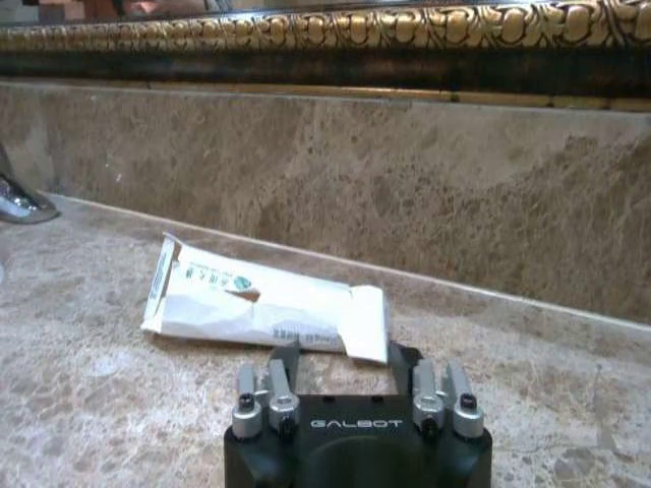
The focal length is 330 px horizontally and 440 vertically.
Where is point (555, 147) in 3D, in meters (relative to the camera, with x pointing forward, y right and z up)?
(0.256, 0.178, 0.060)

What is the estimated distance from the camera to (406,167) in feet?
0.99

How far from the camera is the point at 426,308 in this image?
11.00 inches

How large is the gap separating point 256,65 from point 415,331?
0.24m

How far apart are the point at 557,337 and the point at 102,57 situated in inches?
20.38

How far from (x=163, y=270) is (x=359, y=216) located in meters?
0.18

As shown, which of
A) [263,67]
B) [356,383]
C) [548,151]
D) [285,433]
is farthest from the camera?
[263,67]

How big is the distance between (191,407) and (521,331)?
23.8cm

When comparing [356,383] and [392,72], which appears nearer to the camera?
[356,383]

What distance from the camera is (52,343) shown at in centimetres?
23.6

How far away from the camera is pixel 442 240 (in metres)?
0.30

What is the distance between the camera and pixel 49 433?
177 millimetres

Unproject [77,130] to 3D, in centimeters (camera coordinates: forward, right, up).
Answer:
(44.9, -34.0, 12.3)

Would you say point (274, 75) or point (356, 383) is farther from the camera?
point (274, 75)

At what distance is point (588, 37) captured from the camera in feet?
0.74

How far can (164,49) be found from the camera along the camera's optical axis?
0.36 metres

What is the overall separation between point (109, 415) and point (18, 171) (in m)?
0.52

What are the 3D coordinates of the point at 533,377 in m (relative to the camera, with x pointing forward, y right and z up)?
(0.217, 0.136, -0.063)

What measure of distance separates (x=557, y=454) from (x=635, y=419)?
0.06m

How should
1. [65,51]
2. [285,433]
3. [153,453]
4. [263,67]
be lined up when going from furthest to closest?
1. [65,51]
2. [263,67]
3. [153,453]
4. [285,433]

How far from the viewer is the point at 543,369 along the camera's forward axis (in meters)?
0.22

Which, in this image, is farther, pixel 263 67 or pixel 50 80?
pixel 50 80

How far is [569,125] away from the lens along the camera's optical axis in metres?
0.25
